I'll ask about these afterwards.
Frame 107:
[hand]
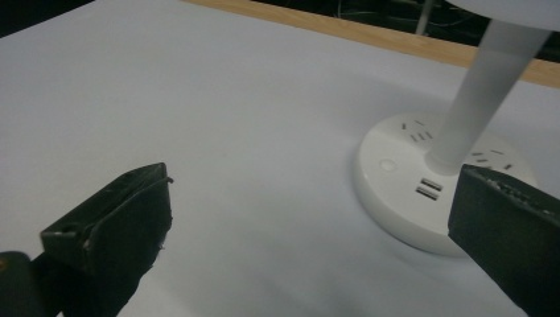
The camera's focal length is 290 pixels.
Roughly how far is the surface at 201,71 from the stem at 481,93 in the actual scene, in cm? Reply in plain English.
The Euclidean distance from the surface at 201,71 to the stem at 481,93 measures 29.2 cm.
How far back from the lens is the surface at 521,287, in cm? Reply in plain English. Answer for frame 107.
From where the picture was taken, the surface at 521,287 is about 6.6 cm away.
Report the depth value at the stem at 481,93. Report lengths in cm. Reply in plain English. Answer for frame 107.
The distance from the camera to the stem at 481,93 is 15.1 cm.
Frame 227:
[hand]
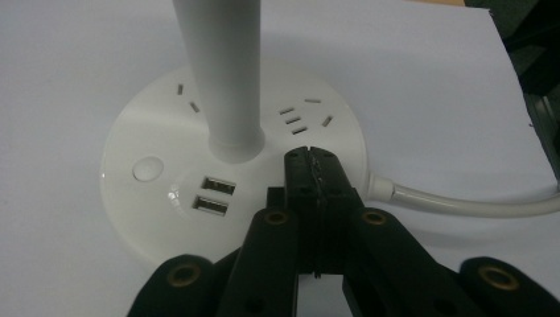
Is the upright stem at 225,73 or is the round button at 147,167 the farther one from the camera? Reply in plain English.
When the upright stem at 225,73 and the round button at 147,167 are compared by camera distance, the farther is the round button.
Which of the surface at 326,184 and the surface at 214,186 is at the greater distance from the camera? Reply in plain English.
In this photo, of the surface at 326,184 and the surface at 214,186, the more distant one is the surface at 214,186.
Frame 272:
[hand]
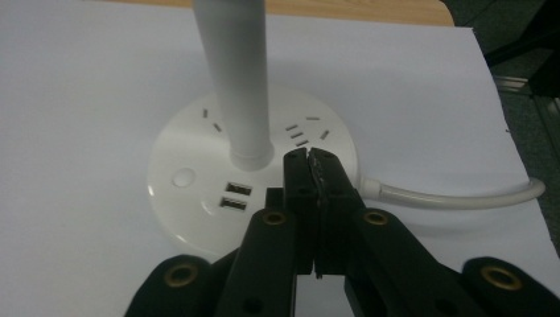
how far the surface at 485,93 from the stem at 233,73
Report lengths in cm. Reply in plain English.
Straight-line distance, the surface at 485,93 to the stem at 233,73: 21.9 cm.
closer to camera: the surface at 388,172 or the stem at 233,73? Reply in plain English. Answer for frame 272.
Depth-wise, of the surface at 388,172 and the stem at 233,73, the nearer is the stem at 233,73.
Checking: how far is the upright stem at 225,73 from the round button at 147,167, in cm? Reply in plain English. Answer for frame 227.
Going straight from the upright stem at 225,73 to the round button at 147,167 covers 5.9 cm.
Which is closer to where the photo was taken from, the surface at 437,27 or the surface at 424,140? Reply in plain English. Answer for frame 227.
Of the surface at 437,27 and the surface at 424,140, the one in front from the camera's view is the surface at 424,140.
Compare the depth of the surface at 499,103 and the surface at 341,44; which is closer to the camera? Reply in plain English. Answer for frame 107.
Of the surface at 499,103 and the surface at 341,44, nearest the camera position is the surface at 499,103.
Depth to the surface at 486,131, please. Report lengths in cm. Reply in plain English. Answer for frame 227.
The camera sees the surface at 486,131 at a depth of 17.6 cm.
